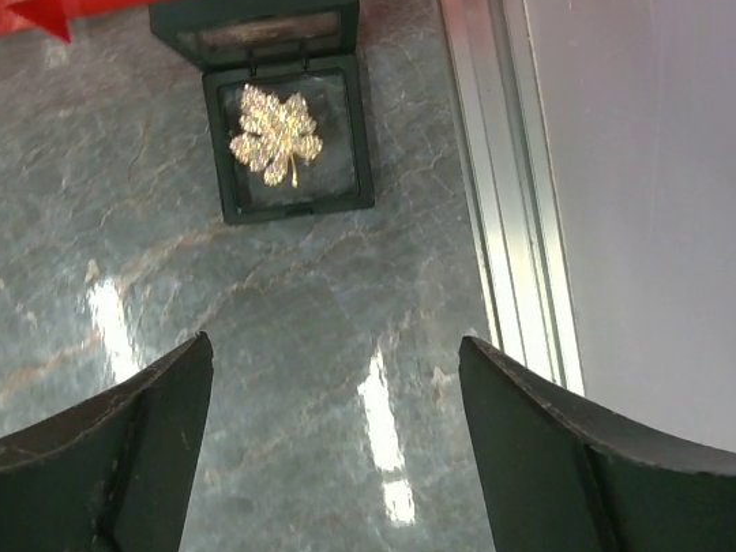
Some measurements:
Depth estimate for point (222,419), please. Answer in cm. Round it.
About 26 centimetres
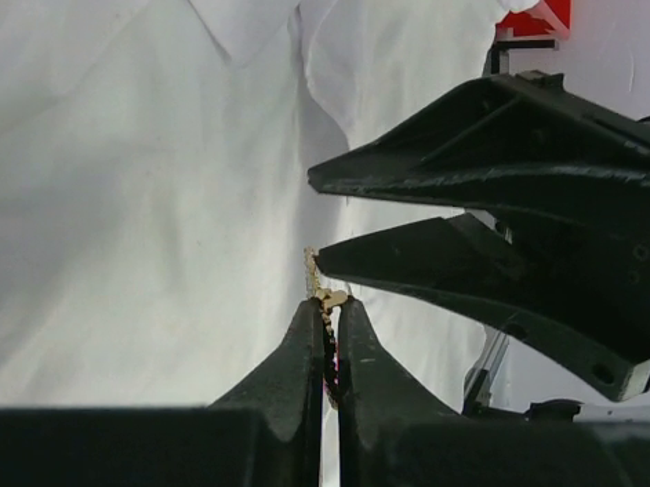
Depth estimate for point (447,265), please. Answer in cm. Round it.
About 21 centimetres
